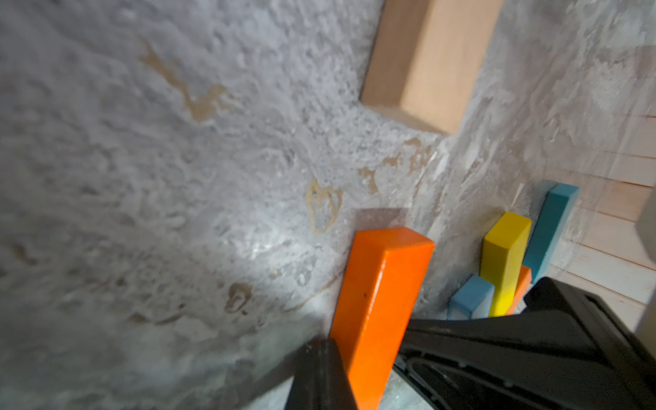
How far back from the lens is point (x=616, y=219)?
20.8 in
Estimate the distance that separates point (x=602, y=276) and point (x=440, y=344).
26.9 in
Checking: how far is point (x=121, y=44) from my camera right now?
1.5 in
